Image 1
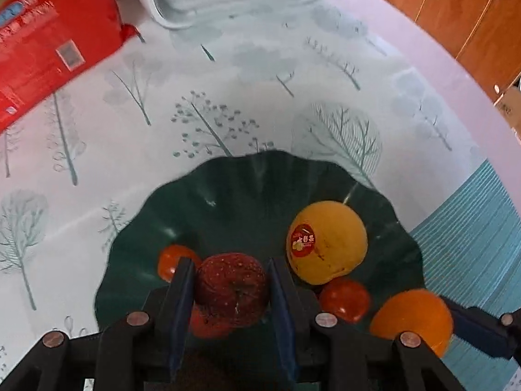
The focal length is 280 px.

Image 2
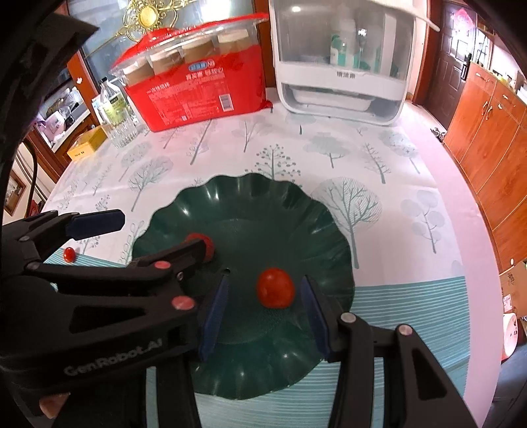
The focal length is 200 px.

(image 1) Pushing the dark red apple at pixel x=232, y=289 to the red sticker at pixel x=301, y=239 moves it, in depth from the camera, farther
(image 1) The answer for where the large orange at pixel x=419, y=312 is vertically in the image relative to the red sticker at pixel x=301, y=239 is down.
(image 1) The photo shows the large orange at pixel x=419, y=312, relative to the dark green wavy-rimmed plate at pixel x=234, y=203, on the right.
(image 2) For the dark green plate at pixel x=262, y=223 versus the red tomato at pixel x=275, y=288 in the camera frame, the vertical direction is up.
